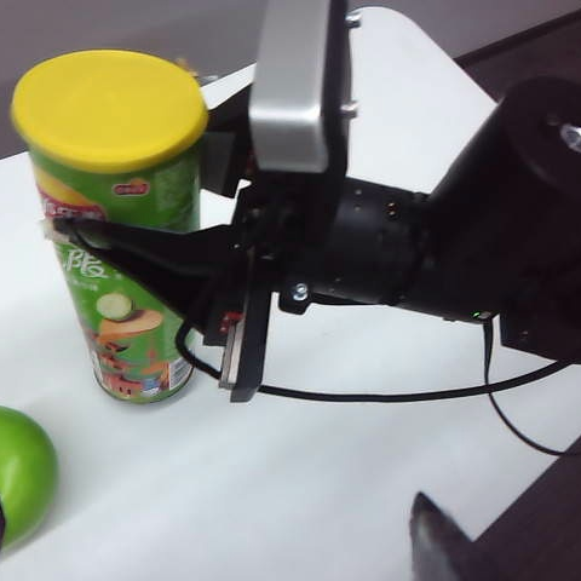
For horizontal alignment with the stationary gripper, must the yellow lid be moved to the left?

No.

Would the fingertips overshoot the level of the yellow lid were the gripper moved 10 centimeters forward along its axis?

No.

